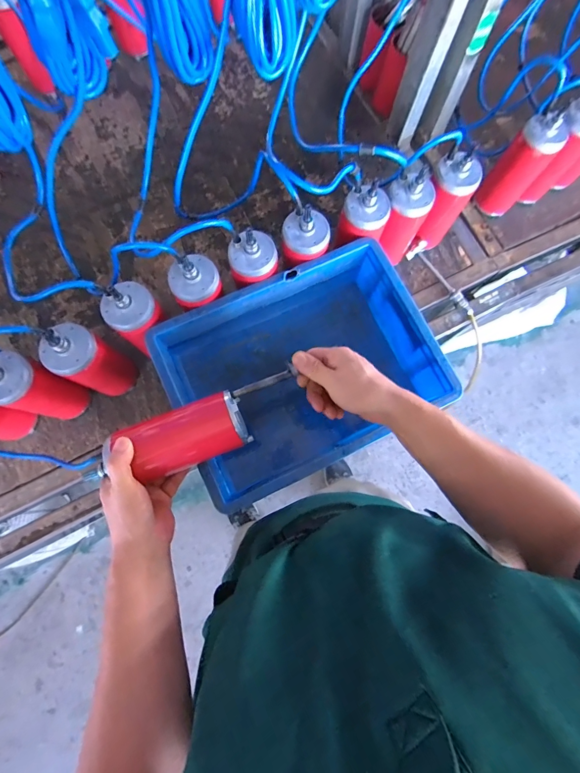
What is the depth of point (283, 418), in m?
0.527
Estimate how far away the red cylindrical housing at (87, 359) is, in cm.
57.3
